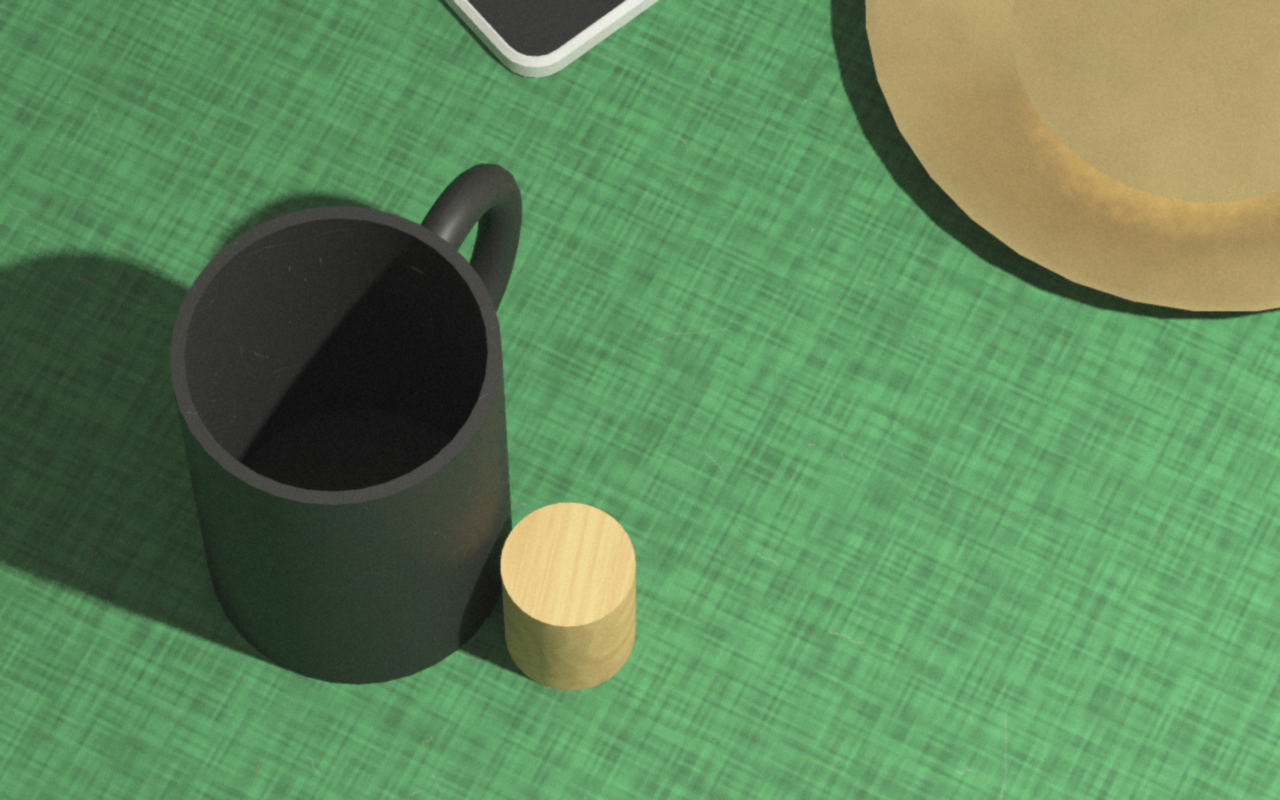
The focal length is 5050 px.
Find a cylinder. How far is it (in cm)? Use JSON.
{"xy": [569, 596], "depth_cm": 110.9}
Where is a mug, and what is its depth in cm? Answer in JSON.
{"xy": [354, 403], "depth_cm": 116.3}
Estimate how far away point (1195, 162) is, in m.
1.193
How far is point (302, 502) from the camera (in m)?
1.051
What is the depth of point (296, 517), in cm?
105.9
